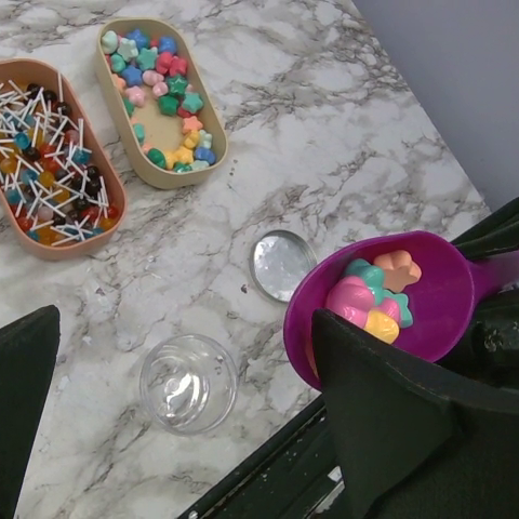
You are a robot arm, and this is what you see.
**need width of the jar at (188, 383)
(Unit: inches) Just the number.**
3.9

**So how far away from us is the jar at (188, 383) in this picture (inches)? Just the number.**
16.1

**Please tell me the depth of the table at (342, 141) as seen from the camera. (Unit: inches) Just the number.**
22.9

